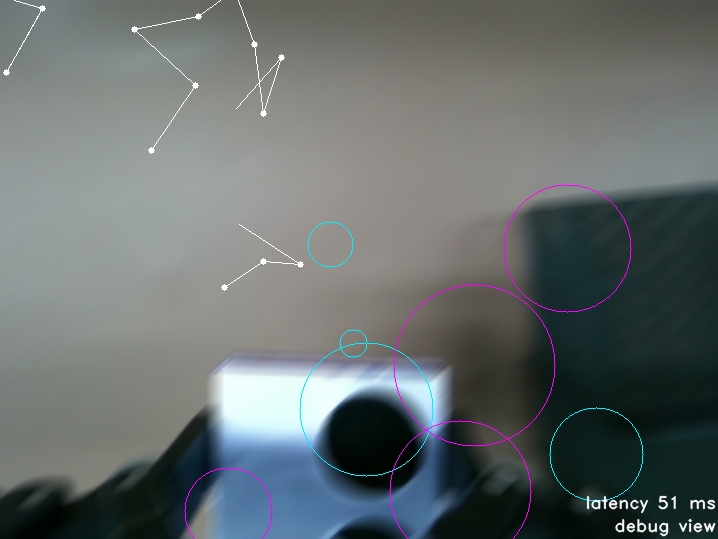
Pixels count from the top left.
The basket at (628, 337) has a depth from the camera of 39cm.
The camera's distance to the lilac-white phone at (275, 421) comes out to 14cm.
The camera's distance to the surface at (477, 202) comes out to 38cm.
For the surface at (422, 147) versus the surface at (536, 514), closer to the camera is the surface at (536, 514).
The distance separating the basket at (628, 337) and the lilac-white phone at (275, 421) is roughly 37cm.
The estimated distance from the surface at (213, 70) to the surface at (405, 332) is 28cm.
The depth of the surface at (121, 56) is 36cm.
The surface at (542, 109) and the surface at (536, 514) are 36cm apart.
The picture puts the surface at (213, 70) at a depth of 37cm.
